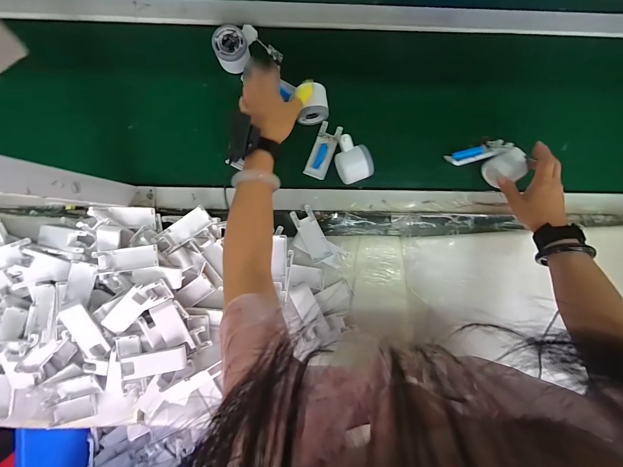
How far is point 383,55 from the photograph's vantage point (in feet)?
2.178

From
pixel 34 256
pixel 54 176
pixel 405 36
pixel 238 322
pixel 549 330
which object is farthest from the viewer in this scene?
pixel 405 36

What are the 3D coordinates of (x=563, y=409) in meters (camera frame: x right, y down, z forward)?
(0.243, 0.170, 0.275)

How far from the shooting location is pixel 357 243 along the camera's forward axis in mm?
538

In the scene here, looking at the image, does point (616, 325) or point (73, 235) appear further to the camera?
point (73, 235)

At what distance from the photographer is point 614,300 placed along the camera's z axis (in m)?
0.384

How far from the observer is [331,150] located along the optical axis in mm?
533

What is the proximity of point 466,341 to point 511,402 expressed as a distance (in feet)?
1.120

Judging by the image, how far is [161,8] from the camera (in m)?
0.535

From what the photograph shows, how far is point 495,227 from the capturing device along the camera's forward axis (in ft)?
1.824

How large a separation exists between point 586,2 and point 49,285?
1.171 metres

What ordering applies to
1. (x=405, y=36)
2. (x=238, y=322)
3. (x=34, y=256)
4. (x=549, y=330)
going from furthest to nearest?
(x=405, y=36)
(x=549, y=330)
(x=34, y=256)
(x=238, y=322)

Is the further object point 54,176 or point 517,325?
point 517,325

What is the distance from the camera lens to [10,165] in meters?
0.307

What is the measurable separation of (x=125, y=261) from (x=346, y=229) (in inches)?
15.58

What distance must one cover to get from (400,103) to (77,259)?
73.3cm

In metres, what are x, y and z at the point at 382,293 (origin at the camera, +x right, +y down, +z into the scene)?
(0.140, 0.118, 0.557)

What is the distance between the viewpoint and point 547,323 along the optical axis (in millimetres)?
526

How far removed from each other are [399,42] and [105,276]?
2.487ft

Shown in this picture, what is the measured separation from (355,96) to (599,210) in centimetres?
57.8

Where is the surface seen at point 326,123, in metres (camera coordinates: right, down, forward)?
(0.028, -0.207, 0.533)

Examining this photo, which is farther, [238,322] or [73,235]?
[73,235]

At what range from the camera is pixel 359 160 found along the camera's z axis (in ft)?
1.621
